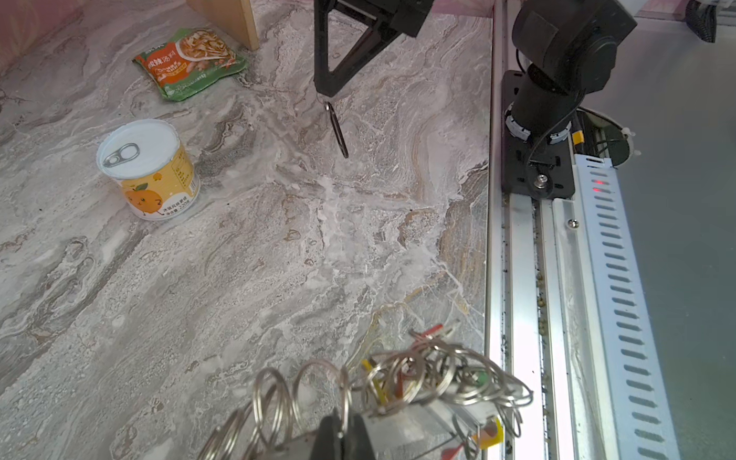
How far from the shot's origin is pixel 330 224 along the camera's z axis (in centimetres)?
35.7

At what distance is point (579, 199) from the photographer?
382mm

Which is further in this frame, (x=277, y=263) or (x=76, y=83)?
(x=76, y=83)

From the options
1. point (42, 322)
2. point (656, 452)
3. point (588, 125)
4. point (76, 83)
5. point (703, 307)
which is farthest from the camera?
point (76, 83)

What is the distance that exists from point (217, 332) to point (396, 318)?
0.153 m

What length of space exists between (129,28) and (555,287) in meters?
0.707

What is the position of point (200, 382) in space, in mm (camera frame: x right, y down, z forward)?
(-133, 113, 269)

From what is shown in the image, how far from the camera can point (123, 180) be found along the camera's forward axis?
12.00 inches

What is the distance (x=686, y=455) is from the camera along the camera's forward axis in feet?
0.855

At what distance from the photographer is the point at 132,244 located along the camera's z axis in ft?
1.099

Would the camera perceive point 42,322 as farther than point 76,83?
No

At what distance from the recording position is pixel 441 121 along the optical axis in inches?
17.59

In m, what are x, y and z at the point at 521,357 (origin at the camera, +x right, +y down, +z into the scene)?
(0.121, 0.096, 0.293)

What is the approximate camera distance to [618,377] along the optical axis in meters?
0.287

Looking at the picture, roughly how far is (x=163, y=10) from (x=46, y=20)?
0.197 m

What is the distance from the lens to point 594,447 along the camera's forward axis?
260 millimetres

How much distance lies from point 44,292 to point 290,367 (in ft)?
0.792

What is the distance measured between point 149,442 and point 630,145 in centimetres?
54.7

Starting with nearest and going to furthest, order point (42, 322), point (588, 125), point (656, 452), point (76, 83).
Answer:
point (656, 452) < point (42, 322) < point (588, 125) < point (76, 83)

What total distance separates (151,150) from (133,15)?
42.6 centimetres

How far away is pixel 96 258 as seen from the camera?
325 millimetres

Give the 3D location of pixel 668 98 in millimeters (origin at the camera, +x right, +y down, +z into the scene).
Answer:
(379, -156, 478)

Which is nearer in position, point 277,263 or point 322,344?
point 322,344
